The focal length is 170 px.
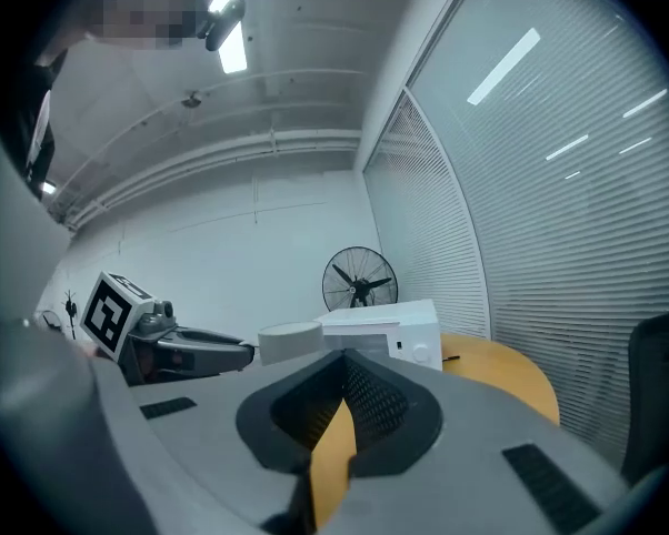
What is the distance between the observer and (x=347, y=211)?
1.971 m

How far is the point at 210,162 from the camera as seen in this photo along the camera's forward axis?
148.5cm

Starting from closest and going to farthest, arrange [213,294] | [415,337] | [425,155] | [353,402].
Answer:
1. [353,402]
2. [415,337]
3. [425,155]
4. [213,294]

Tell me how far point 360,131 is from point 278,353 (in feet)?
7.209

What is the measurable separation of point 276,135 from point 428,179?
1535 millimetres

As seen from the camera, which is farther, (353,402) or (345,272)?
(345,272)

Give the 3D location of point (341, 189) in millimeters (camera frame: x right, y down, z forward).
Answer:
(85, -992, 2016)

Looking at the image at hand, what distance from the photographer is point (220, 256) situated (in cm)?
177.1

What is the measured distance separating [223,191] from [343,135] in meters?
1.631

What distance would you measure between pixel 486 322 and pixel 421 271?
56.6 cm

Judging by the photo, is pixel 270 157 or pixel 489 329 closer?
pixel 489 329

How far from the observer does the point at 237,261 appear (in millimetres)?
1783

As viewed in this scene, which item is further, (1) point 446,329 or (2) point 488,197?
(1) point 446,329

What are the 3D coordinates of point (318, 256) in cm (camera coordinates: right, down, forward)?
(-18.0, -11.7, 186.5)

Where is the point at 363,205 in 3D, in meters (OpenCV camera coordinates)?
(0.335, -0.712, 1.855)

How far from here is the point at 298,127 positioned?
175.7cm

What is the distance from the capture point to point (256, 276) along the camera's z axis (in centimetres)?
177.9

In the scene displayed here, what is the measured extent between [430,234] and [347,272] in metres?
0.804

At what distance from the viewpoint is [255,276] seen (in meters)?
1.779

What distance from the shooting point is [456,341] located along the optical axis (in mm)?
672

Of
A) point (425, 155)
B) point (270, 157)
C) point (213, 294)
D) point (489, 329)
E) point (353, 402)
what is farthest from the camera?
point (270, 157)

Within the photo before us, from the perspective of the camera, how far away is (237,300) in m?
1.724

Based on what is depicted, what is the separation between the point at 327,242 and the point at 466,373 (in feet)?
5.566
